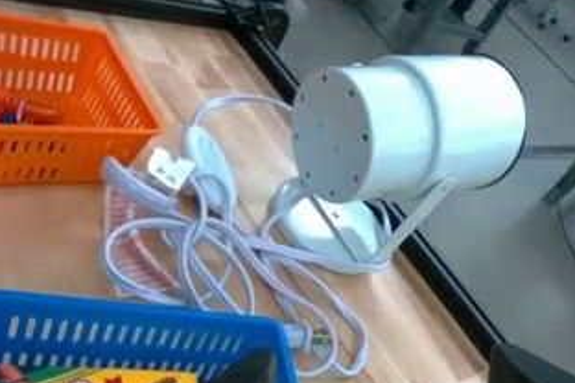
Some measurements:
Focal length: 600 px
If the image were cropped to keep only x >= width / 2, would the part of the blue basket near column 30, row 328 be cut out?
Yes.
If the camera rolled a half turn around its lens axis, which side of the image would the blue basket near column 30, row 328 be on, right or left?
Right.
